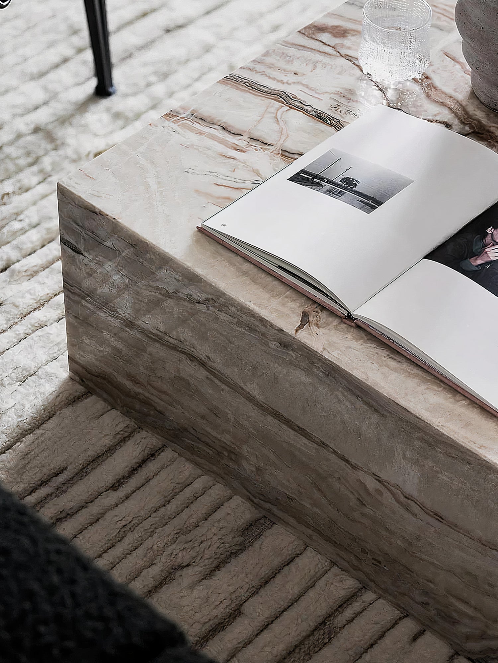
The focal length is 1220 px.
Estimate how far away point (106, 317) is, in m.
1.498
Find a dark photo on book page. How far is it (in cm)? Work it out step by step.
Location: (350, 179)
Edges: (294, 173), (410, 183)
Apparent span = sqrt((410 - 294)**2 + (183 - 173)**2) = 116 px
Actual span ~ 13.0 cm
Distance from the camera = focal length * actual span / apparent span = 1220 * 13.0 / 116 = 136.7 cm
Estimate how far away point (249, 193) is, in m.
1.367
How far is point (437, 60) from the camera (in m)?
1.579
